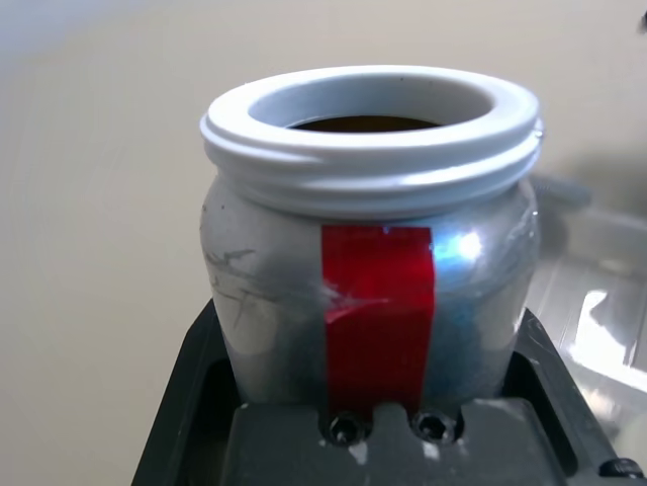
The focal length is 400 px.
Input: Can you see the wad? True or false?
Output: False.
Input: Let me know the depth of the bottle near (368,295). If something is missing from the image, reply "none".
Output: The bottle near (368,295) appears at a camera distance of 5.7 cm.
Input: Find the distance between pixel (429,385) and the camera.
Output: The scene depth at pixel (429,385) is 6.4 cm.
